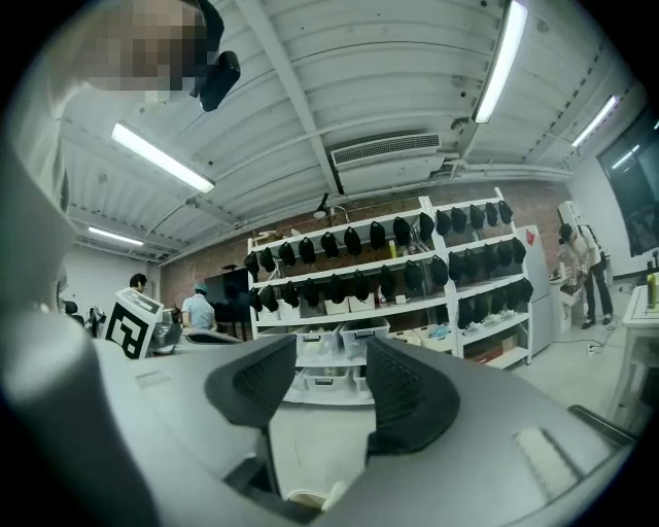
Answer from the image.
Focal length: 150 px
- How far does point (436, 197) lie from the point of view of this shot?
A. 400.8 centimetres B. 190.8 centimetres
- B.
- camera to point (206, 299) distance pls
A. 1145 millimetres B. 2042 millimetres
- B.
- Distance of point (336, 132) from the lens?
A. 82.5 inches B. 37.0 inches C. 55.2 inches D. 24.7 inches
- C.
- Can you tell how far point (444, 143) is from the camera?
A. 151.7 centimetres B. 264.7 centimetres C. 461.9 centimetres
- A.
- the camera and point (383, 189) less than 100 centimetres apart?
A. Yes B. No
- B.
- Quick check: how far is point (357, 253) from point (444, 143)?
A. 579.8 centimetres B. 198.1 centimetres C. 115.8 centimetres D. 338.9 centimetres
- B.
